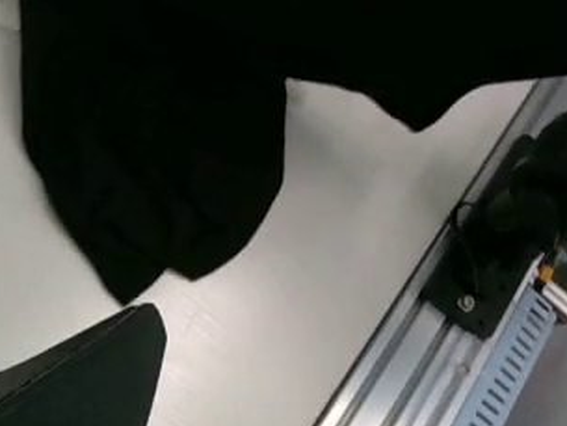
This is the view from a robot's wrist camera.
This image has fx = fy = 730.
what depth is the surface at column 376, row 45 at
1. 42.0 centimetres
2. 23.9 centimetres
1

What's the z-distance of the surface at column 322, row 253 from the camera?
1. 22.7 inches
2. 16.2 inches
1

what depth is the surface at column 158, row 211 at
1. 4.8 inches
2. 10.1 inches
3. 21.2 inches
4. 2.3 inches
3

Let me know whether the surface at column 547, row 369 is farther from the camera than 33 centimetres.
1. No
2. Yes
2

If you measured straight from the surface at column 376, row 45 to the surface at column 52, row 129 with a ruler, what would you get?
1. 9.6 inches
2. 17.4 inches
1

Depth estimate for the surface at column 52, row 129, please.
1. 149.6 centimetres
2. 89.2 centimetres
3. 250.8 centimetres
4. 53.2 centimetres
4

